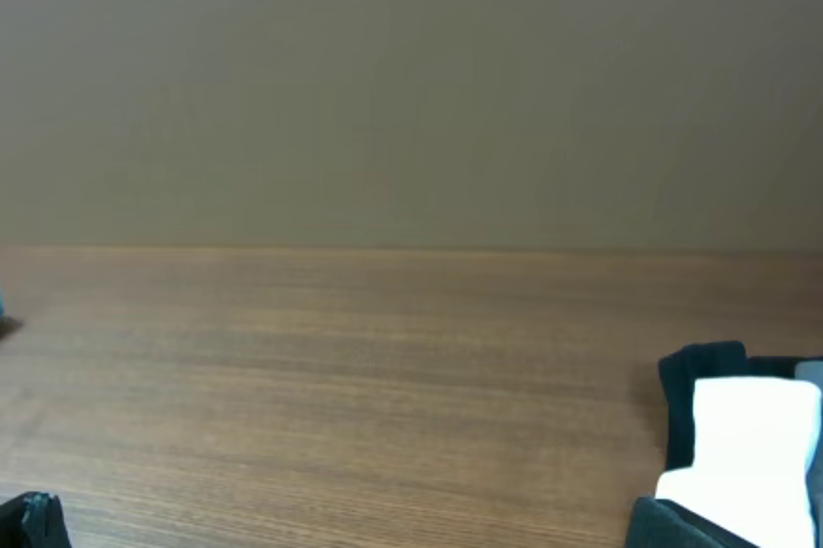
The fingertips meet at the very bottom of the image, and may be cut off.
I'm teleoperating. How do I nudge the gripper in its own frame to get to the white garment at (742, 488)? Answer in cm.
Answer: Move the gripper 18.4 centimeters right, 12.6 centimeters down and 15.1 centimeters forward.
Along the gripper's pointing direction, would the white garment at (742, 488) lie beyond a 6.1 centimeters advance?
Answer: yes
